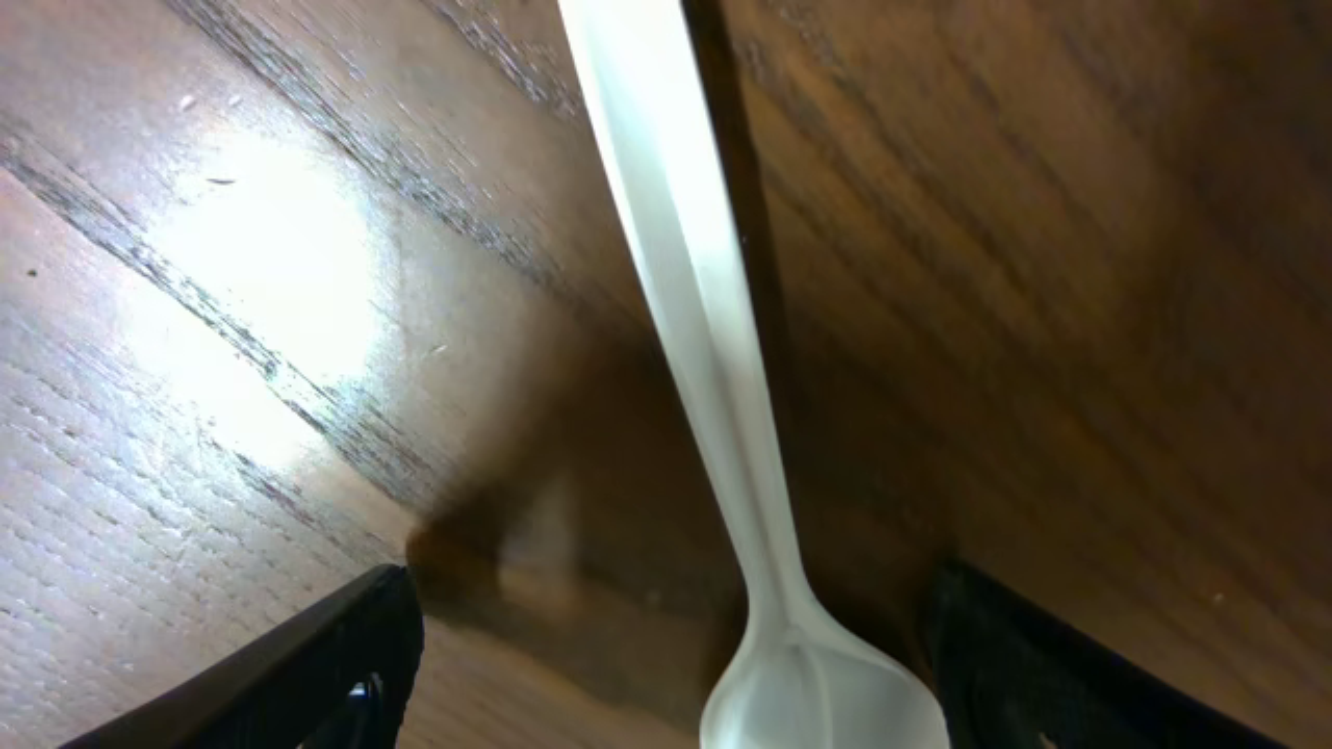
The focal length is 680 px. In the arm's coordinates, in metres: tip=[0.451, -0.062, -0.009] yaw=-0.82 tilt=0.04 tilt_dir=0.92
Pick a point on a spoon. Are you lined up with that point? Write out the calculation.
Spoon: at (812, 689)
Spot straight below the gripper: (658, 594)
Gap right in the image ≈ 0.023 m
Gap up in the image ≈ -0.015 m
Image right, in the arm's axes = (cos(yaw), sin(yaw)) = (cos(-0.82), sin(-0.82)) = (0.682, -0.731)
Image up, in the arm's axes = (-sin(yaw), cos(yaw)) = (0.731, 0.682)
Move = gap right × image right + gap up × image up = 0.023 × (0.682, -0.731) + (-0.015) × (0.731, 0.682) = (0.005, -0.027) m
Target = tip + move = (0.451, -0.062) + (0.005, -0.027) = (0.456, -0.089) m
Length of the move = √(0.005² + (-0.027)²) = 0.027 m
Lined up (within 0.02 m)? 0.027 ≥ 0.02, so no
